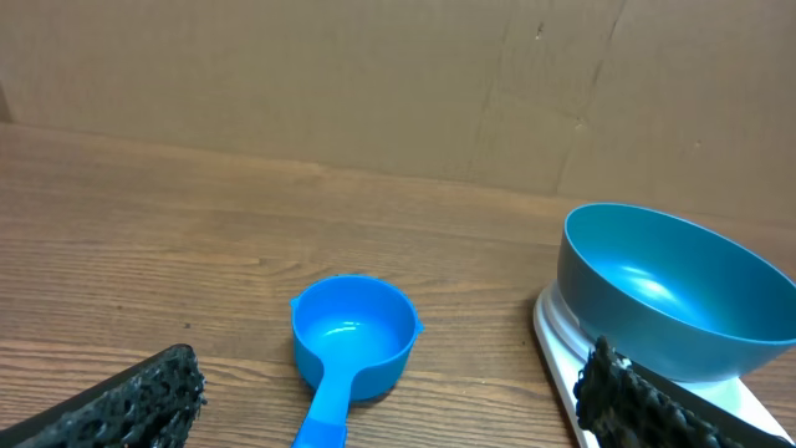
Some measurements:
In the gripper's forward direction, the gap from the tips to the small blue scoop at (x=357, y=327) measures eighteen centimetres.
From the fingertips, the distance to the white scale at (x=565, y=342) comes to twenty-six centimetres.
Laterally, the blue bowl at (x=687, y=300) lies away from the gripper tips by twenty-six centimetres right.
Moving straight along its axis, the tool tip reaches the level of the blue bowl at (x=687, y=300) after twenty-two centimetres.
